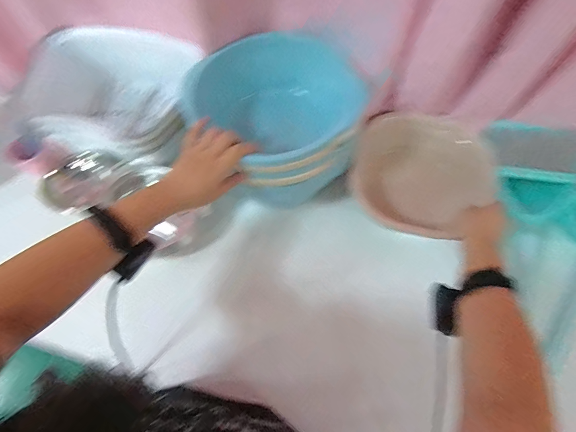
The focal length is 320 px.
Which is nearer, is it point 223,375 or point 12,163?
point 223,375

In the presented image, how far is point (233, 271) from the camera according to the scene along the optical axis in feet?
2.037

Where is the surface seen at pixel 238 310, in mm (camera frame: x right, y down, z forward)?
(-93, 177, 598)

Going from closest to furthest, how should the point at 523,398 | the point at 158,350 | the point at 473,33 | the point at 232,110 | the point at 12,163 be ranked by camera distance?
the point at 523,398 < the point at 473,33 < the point at 158,350 < the point at 232,110 < the point at 12,163

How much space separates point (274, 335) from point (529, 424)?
0.381 meters

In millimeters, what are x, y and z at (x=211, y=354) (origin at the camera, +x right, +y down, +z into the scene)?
(-137, 246, 563)

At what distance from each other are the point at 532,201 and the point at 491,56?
0.888 feet

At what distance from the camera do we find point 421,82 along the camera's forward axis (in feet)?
1.777

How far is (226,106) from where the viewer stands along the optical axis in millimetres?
617

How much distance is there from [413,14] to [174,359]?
65.3 cm

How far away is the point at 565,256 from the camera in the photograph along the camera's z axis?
534 millimetres

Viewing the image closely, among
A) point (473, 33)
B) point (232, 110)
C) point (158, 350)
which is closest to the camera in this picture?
point (473, 33)

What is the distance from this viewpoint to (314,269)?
61.4 cm

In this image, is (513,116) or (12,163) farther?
(12,163)

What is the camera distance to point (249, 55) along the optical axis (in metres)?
0.580

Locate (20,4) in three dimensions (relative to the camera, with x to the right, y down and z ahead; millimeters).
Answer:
(-929, -731, 1099)

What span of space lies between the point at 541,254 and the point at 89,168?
3.028 feet

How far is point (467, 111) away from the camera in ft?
1.888

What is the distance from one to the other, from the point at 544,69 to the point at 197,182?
1.739 feet

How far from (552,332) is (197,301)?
1.942 feet

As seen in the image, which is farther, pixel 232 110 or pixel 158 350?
pixel 232 110

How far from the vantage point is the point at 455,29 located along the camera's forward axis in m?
0.442

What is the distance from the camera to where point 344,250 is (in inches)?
24.08
